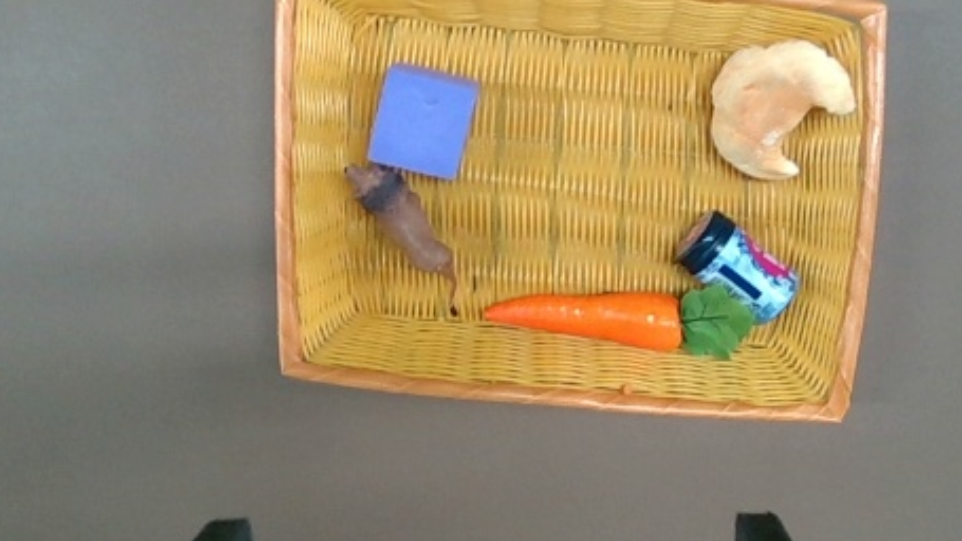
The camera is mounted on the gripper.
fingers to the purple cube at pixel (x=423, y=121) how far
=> Around 39.4 cm to the purple cube at pixel (x=423, y=121).
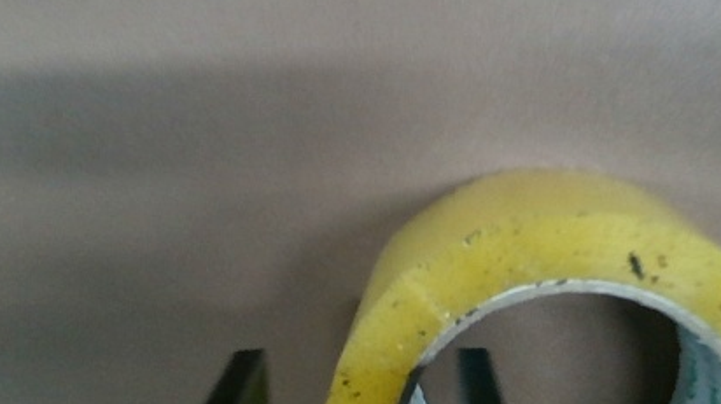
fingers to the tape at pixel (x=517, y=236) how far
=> Around 5.7 cm to the tape at pixel (x=517, y=236).
